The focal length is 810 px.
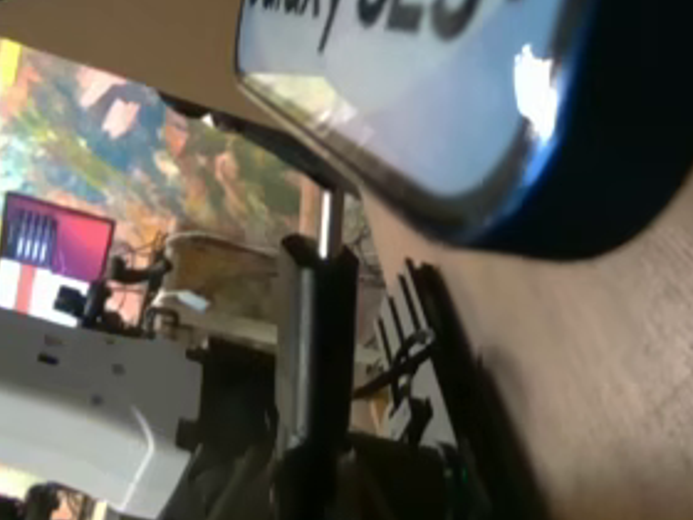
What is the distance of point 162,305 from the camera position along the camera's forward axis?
2286 mm

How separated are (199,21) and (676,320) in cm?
61.3

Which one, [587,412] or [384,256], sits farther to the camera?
[384,256]

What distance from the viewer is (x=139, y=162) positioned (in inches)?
97.33

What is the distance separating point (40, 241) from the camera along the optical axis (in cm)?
245.5

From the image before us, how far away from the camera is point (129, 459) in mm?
336

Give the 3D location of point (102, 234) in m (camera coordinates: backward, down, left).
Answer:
(-2.453, -0.082, 0.752)

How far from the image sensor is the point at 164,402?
1.134ft

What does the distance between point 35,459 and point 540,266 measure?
265 mm

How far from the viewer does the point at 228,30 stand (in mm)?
810

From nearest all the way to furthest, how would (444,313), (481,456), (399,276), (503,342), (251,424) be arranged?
(251,424)
(481,456)
(503,342)
(444,313)
(399,276)

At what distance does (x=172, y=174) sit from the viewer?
2.509 m

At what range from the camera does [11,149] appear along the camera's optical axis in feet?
7.873

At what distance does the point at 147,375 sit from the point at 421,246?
28.5 centimetres

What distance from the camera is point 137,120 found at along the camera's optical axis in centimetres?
240.2

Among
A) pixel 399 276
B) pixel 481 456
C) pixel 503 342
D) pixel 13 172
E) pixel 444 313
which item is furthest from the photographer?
pixel 13 172

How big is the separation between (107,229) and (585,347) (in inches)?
88.34

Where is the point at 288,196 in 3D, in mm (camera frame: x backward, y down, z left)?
(-2573, -205, 188)

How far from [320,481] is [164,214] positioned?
8.404ft

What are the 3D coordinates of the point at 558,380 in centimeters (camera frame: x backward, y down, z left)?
(-39.7, 5.7, -10.2)

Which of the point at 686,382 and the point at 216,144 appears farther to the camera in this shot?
the point at 216,144

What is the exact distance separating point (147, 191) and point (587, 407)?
230.2 centimetres

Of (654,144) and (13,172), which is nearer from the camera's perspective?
(654,144)
